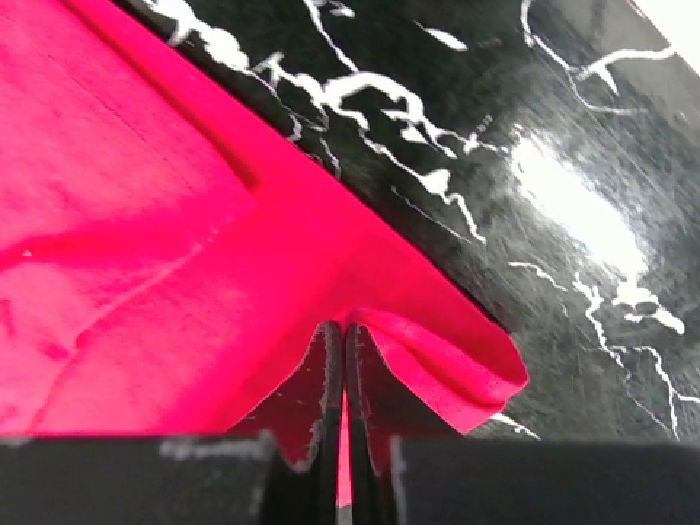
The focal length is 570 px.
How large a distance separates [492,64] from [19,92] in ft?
0.465

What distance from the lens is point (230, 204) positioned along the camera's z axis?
0.179m

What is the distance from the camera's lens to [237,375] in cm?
21.4

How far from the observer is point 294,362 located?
0.680ft

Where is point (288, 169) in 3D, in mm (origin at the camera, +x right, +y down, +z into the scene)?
(-18, -28, 172)

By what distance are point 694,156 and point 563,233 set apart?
4.0 cm

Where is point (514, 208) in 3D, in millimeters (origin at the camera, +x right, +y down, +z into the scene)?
(49, -16, 168)

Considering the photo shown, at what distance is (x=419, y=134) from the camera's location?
16.2cm

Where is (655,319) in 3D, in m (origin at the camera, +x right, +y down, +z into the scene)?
(0.096, 0.018, 0.178)

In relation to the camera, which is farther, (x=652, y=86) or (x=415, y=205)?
(x=415, y=205)

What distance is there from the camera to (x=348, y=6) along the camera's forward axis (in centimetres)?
14.9

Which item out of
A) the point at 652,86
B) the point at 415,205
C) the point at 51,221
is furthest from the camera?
the point at 51,221

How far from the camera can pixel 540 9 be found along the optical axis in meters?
0.143

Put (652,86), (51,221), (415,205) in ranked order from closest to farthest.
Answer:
(652,86) < (415,205) < (51,221)

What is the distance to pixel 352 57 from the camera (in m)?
0.155

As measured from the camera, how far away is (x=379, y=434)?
7.9 cm

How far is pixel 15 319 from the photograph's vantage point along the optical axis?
0.214 m

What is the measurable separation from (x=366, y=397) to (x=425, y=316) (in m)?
0.096

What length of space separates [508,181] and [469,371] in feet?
0.223

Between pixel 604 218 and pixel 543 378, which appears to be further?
pixel 543 378

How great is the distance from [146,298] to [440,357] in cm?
10.5
